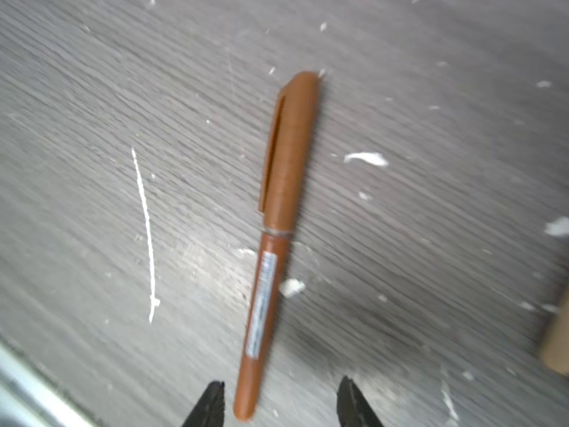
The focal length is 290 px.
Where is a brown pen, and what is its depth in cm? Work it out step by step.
Pixel: (294, 113)
Endpoints: (237, 418), (302, 72)
Span in the image = √((302 − 237)² + (418 − 72)²) = 352 px
Actual span ≈ 13.8 cm
Distance = focal length × actual span ÷ span in the image = 290 × 13.8 ÷ 352 = 11.4 cm
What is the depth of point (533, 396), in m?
0.11
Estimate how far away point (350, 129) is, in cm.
12.0
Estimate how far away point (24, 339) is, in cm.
16.4
